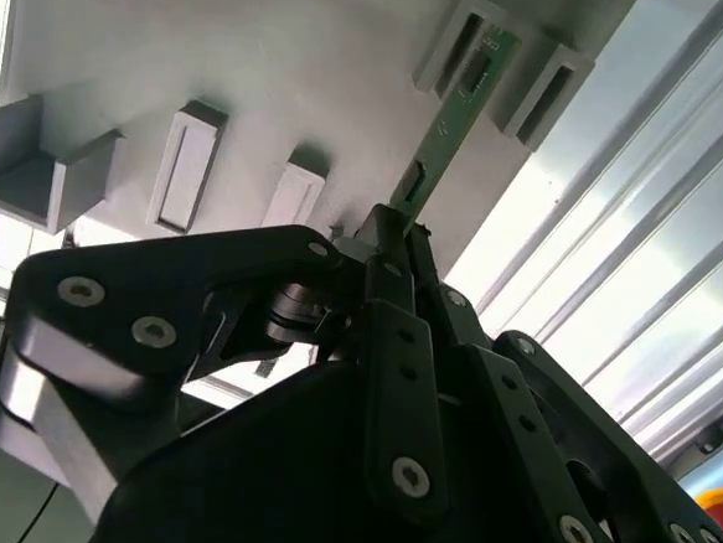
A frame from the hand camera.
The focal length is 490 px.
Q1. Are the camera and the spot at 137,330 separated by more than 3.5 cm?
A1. Yes

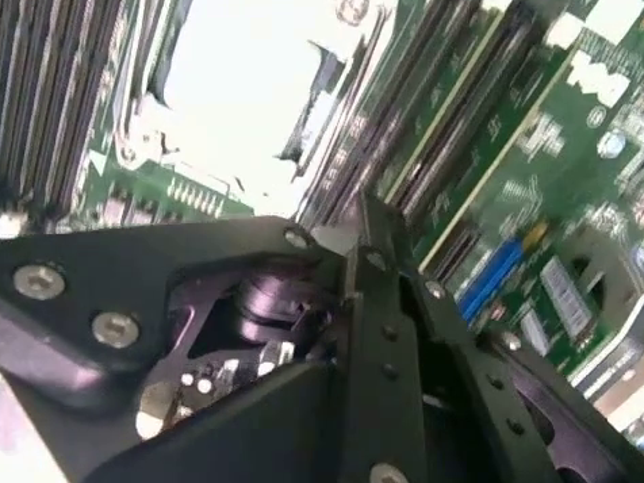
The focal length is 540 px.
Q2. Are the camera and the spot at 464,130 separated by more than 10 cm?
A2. Yes

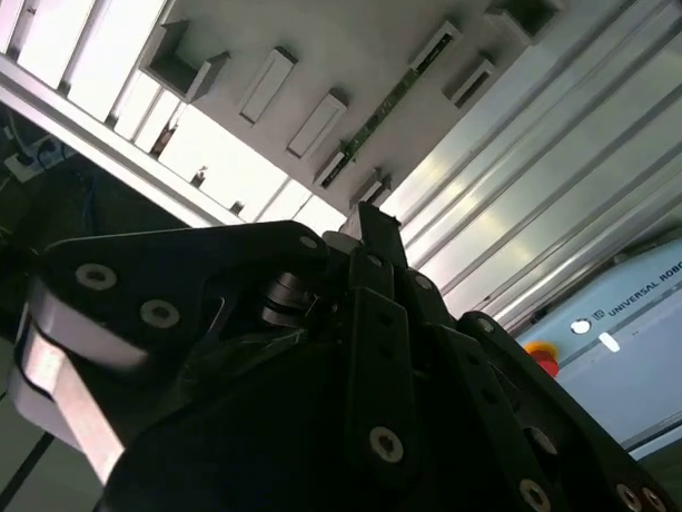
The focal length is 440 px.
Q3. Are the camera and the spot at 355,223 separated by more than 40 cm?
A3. No

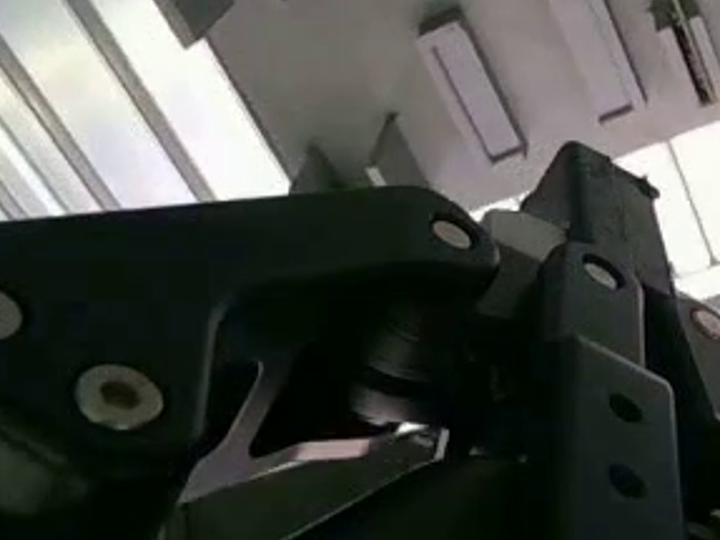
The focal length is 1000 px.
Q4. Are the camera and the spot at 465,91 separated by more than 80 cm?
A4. No

